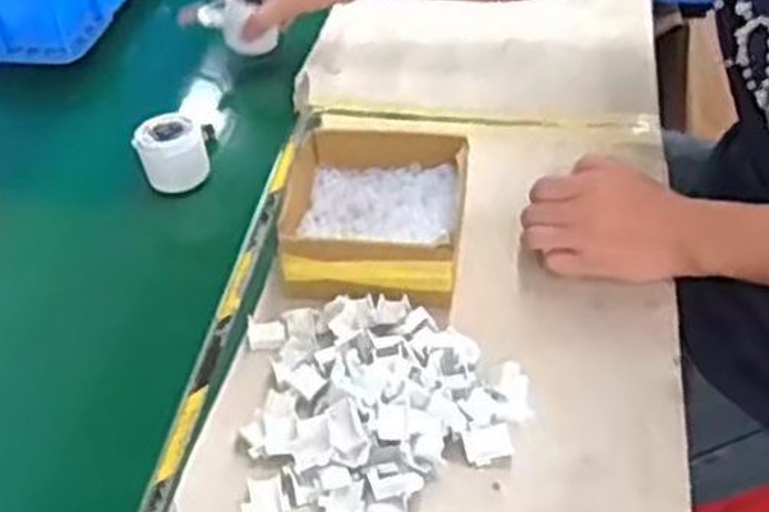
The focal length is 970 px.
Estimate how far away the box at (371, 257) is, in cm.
79.9
